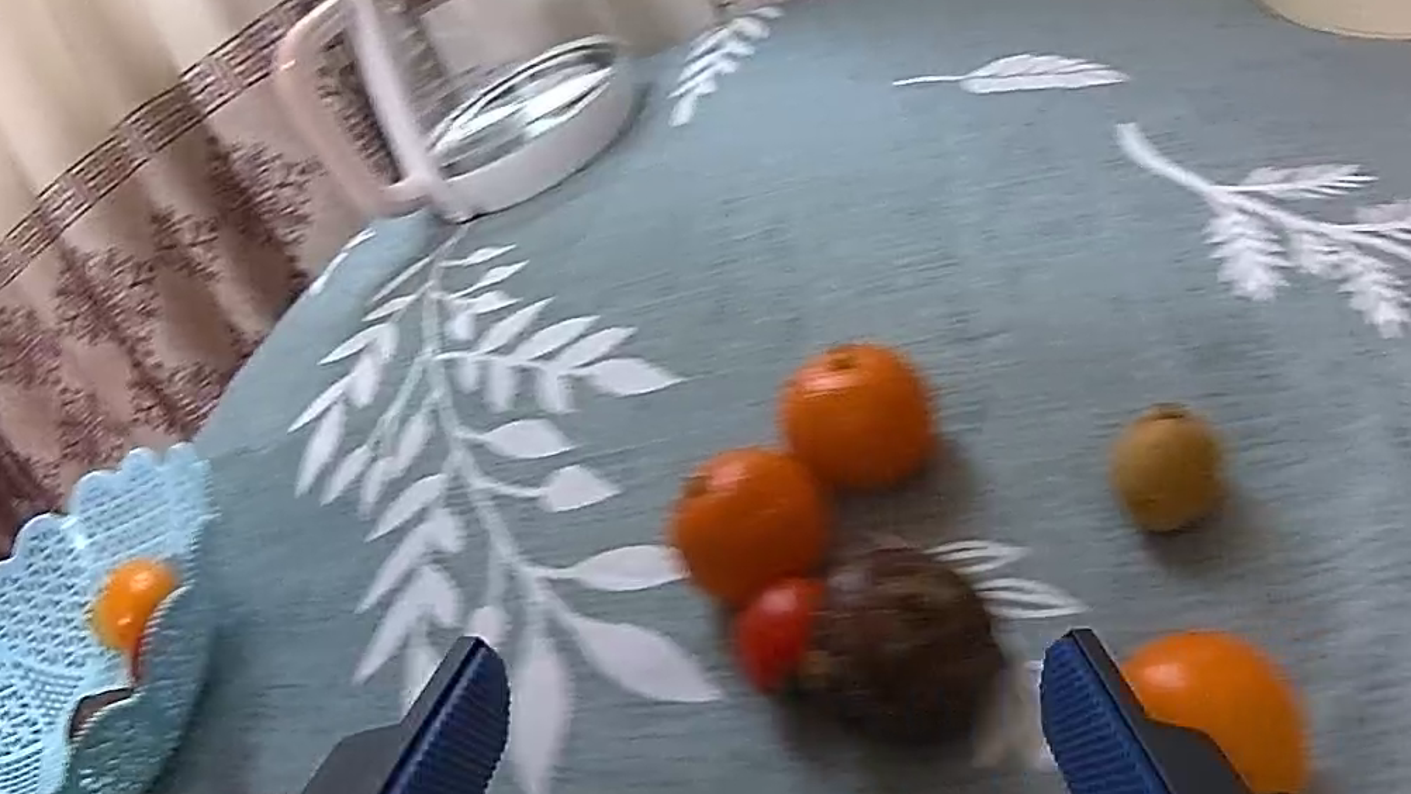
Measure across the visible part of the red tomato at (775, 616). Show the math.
Actual size ≈ 2.4 cm
Opposite edges: (753, 681), (789, 579)
Apparent size = sqrt((789 - 753)^2 + (681 - 579)^2) = 108 px
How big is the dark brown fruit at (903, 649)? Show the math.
Actual size ≈ 3.7 cm
Opposite edges: (868, 730), (941, 562)
Apparent size = sqrt((941 - 868)^2 + (730 - 562)^2) = 183 px
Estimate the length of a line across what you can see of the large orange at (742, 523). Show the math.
Actual size ≈ 3.7 cm
Opposite edges: (679, 552), (820, 489)
Apparent size = sqrt((820 - 679)^2 + (552 - 489)^2) = 154 px
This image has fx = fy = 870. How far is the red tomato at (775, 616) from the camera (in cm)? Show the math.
Depth = focal length * actual size / apparent size = 870 * 2.4 / 108 = 19.3 cm
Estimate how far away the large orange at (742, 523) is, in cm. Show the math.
Depth = focal length * actual size / apparent size = 870 * 3.7 / 154 = 20.9 cm
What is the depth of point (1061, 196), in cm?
28.8
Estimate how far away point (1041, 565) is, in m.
0.193
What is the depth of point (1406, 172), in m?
0.233
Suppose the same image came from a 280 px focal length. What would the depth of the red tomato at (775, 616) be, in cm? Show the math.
Depth = focal length * actual size / apparent size = 280 * 2.4 / 108 = 6.2 cm
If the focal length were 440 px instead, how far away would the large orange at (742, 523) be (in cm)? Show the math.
Depth = focal length * actual size / apparent size = 440 * 3.7 / 154 = 10.6 cm
